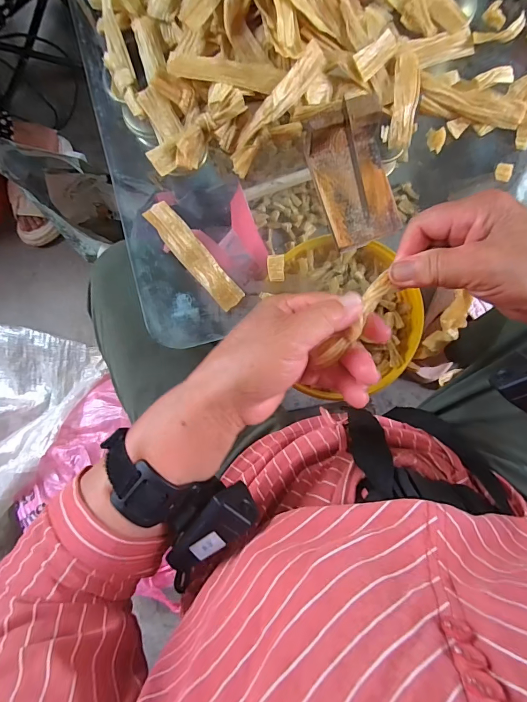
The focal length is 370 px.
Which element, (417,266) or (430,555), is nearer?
(430,555)

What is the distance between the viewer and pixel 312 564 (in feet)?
0.646

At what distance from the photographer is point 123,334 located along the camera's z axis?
397mm

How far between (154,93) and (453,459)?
43.6 cm

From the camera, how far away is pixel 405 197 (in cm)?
77.0

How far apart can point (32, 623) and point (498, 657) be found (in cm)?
24.0

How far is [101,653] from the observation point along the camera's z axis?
0.697ft

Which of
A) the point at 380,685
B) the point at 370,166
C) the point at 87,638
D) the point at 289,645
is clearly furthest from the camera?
the point at 370,166

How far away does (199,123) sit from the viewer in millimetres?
352

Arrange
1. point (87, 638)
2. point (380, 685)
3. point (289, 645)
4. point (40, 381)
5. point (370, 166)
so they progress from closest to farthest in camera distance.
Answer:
point (380, 685) → point (289, 645) → point (87, 638) → point (370, 166) → point (40, 381)

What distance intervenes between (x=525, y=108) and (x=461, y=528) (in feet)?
1.185

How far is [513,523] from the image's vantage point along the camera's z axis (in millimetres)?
246

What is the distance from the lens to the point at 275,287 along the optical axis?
22.96 inches

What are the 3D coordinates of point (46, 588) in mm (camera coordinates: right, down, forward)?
(-132, 144, 226)

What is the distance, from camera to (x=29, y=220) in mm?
820

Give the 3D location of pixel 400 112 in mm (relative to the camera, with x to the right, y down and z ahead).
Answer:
(126, -220, 343)

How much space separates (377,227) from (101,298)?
0.293 metres

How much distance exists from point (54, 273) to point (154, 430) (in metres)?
0.778

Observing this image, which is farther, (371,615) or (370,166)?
(370,166)

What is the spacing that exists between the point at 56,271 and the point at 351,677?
925 mm

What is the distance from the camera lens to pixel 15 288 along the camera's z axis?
2.791 feet

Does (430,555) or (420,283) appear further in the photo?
(420,283)

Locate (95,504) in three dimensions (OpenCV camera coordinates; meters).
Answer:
(-0.107, 0.098, 0.237)
